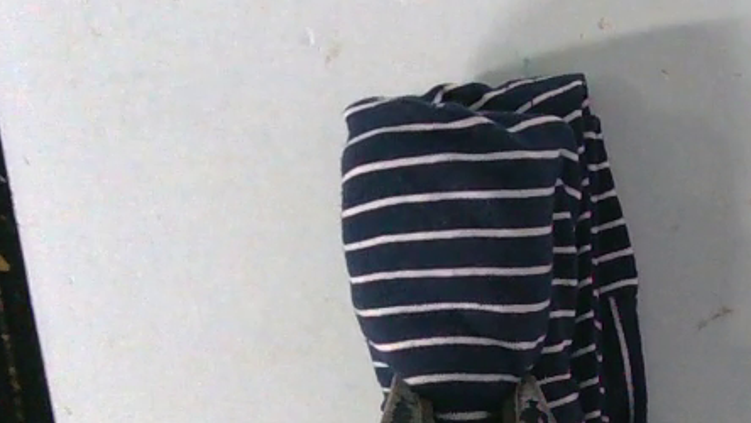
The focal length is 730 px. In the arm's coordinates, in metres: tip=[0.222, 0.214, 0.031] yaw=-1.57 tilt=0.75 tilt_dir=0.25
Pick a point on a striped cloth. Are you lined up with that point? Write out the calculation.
Striped cloth: at (486, 232)
Where the gripper would land if it went straight down: (500, 362)
Error right in the image: about 0.006 m
Error up in the image: about 0.033 m
Image right, in the arm's axes = (cos(yaw), sin(yaw)) = (cos(-1.57), sin(-1.57)) = (0.001, -1.000)
Image up, in the arm's axes = (-sin(yaw), cos(yaw)) = (1.000, 0.001)
Move = error right * image right + error up * image up = 0.006 * (0.001, -1.000) + 0.033 * (1.000, 0.001) = (0.033, -0.006) m
Target = tip + move = (0.222, 0.214) + (0.033, -0.006) = (0.255, 0.208) m
Length of the move = sqrt(0.033^2 + (-0.006)^2) = 0.034 m
Lined up (within 0.02 m)? 0.034 >= 0.02, so no
